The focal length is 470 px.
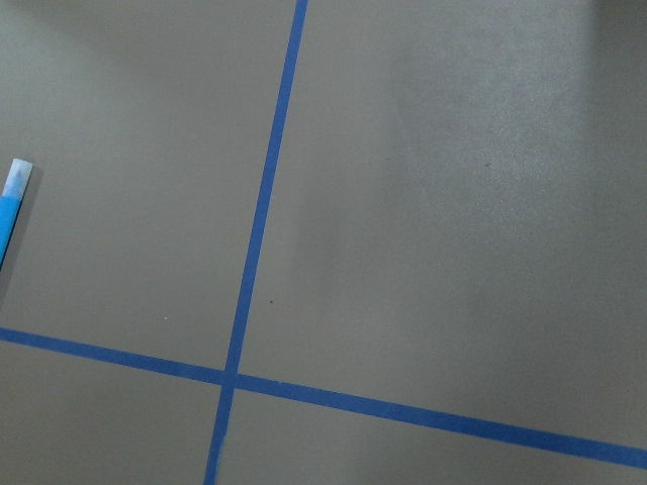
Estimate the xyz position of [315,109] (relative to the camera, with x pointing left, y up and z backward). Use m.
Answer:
(0.006, 0.100, -0.357)

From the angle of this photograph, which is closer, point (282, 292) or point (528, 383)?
point (528, 383)

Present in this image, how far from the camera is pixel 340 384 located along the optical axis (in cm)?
30.6

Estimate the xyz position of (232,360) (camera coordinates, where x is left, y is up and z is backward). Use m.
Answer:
(0.065, -0.085, -0.330)

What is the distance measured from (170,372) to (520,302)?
0.808 ft

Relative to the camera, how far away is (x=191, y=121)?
0.386 m

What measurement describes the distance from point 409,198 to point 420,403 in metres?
0.134

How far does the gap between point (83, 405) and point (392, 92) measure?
1.089ft

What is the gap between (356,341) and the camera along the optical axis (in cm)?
30.9

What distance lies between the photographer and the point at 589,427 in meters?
0.263

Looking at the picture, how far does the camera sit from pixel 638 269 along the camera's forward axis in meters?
0.274

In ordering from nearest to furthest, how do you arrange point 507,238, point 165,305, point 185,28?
point 507,238
point 165,305
point 185,28

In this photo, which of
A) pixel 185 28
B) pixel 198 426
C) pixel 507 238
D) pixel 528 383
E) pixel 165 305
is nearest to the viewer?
pixel 528 383

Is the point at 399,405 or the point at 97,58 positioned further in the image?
the point at 97,58

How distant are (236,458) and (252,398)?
0.131 ft

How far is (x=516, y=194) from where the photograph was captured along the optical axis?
0.302 m

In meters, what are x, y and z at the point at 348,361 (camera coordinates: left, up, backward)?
(-0.016, -0.079, -0.308)

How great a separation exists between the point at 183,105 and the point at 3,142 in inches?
7.64

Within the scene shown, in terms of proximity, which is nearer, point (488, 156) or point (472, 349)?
point (472, 349)

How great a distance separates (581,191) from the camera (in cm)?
29.2

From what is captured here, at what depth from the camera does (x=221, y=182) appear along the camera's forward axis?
0.365 metres

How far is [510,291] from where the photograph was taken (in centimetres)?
29.0

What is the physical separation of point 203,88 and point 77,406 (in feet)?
0.892
